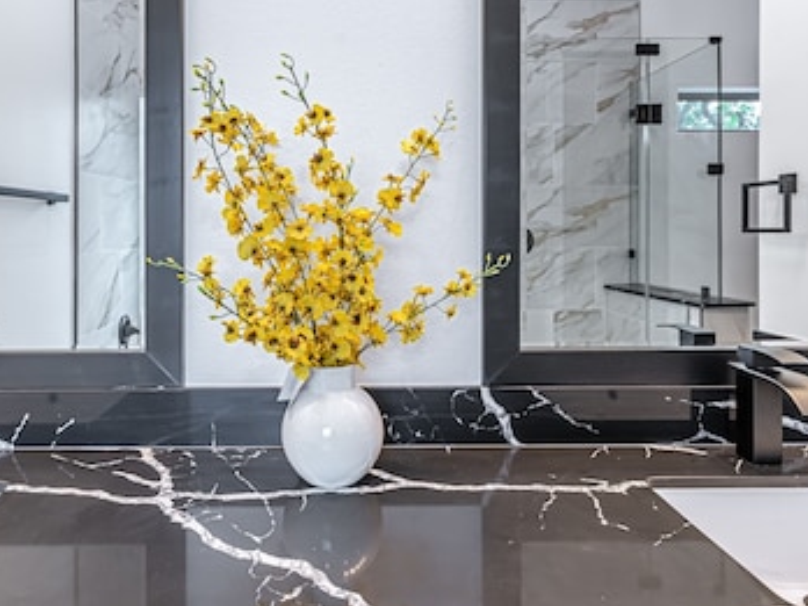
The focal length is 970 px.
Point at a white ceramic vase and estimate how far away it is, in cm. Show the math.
Pixel: (333, 430)
Edges: (330, 370), (333, 488)
Size in pixels = sqrt((333 - 330)^2 + (488 - 370)^2) = 118 px
True size ≈ 14.6 cm
Distance from the camera = focal length * true size / size in pixels = 970 * 14.6 / 118 = 120.0 cm
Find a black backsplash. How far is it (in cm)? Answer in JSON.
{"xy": [268, 414], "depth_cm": 137.3}
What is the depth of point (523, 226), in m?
1.380
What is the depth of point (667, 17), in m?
1.403
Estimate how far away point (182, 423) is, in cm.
136.9
